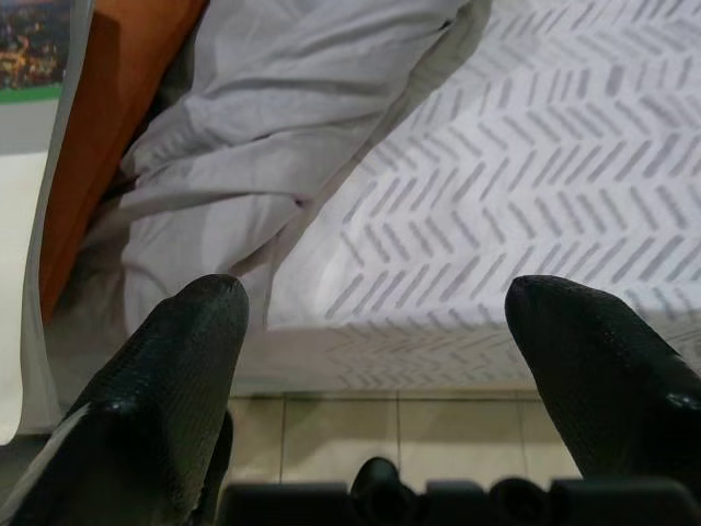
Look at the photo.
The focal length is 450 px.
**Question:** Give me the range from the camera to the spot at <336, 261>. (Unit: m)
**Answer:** It's roughly 0.328 m from the lens.

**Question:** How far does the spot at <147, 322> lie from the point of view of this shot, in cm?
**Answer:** Approximately 7.4 cm.

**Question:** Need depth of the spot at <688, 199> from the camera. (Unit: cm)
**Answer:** That's 30.5 cm.

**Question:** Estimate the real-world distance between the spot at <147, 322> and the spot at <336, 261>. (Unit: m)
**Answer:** Straight line: 0.255 m.

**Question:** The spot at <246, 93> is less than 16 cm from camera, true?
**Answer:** no

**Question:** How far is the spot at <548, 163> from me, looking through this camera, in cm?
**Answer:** About 32.7 cm from the camera.

